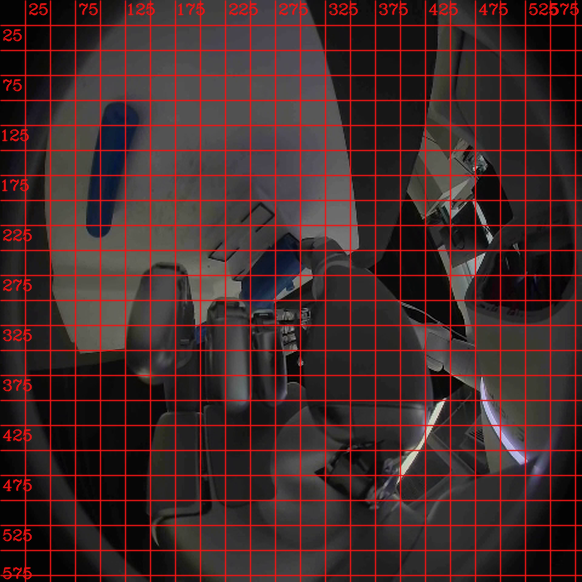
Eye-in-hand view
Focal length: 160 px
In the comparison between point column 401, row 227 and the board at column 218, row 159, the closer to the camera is the board at column 218, row 159.
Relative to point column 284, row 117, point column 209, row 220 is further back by 3.6 cm.
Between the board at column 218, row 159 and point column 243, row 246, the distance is 6.1 cm.
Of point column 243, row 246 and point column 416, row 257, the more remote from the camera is point column 416, row 257.
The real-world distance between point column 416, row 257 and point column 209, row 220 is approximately 147.6 cm.
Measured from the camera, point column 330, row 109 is 6.7 cm away.
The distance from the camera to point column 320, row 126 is 7.5 cm.
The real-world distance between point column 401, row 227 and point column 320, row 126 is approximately 139.2 cm.
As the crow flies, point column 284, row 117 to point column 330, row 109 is 2.7 cm.
